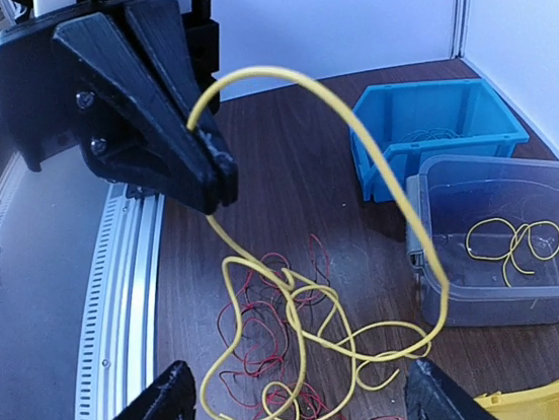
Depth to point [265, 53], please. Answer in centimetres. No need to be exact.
72
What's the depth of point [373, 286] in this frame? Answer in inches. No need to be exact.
16
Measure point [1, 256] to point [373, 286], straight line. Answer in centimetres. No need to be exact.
73
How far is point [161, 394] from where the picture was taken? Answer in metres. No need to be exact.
0.07
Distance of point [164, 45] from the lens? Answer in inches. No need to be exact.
4
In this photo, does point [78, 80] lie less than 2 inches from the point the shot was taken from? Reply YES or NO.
NO.
